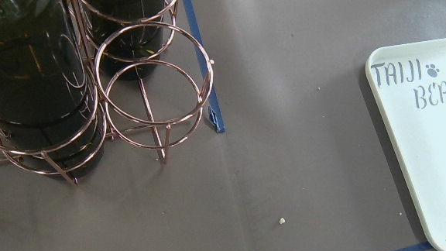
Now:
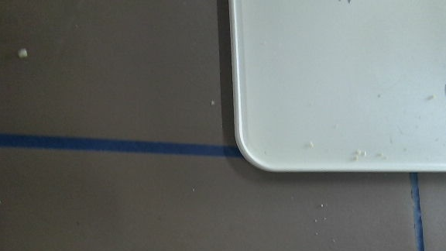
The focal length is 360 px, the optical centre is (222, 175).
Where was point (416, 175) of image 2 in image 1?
out of view
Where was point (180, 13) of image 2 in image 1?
[359, 155]
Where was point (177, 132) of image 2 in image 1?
[387, 244]
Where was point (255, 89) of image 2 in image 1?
[424, 193]
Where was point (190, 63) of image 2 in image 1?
[378, 190]
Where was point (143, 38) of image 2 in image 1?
[344, 182]
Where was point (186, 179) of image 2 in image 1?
out of view
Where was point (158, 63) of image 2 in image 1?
[359, 197]
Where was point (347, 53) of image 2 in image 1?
out of view
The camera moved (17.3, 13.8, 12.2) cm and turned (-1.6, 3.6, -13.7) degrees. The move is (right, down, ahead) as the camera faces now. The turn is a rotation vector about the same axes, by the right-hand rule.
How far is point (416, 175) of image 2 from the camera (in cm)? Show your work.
Same point in image 1: out of view, so can't triangulate
Depth by eye ≈ 36.8 cm
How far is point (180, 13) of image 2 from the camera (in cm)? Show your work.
Same point in image 1: (359, 155)
Lens distortion: small
Without the rotation = (359, 155) rotated by (1.6, -3.6, 13.7) degrees = (336, 175)
Disparity in y = 175 − 13 = 162 px
Pixels from centre = 175 − 175 = 0 px
Depth = (focal length × move down − pixels from centre × move ahead) ÷ disparity = (360 × 13.8 − 0 × 12.2) ÷ 162 = (4968 − 0) ÷ 162 = 4968 ÷ 162 = 30.7 cm
